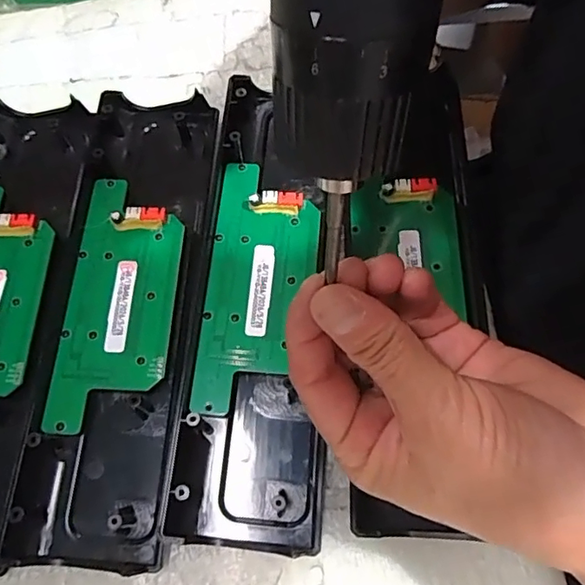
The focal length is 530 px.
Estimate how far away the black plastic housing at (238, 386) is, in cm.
26.8
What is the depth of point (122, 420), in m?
0.261
